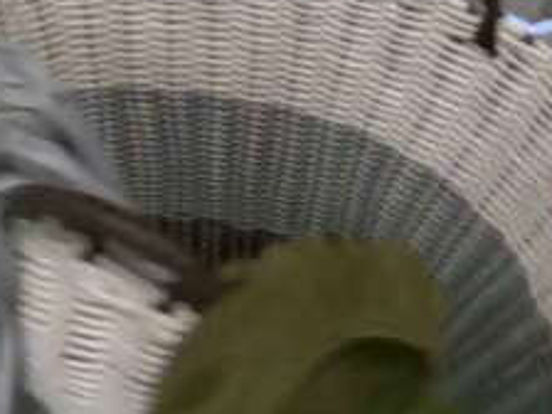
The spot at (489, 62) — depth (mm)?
541

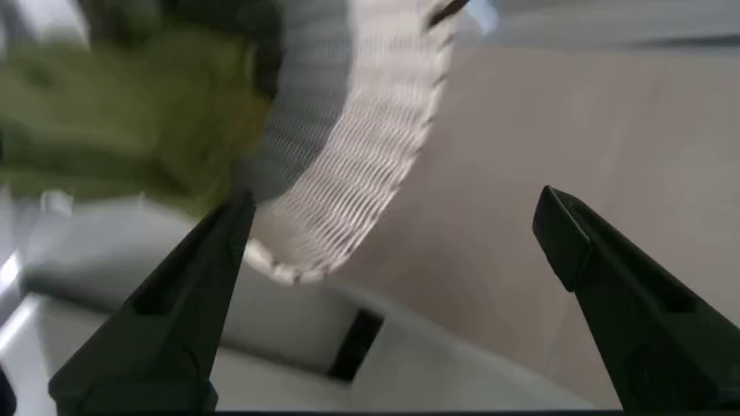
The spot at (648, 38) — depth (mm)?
982

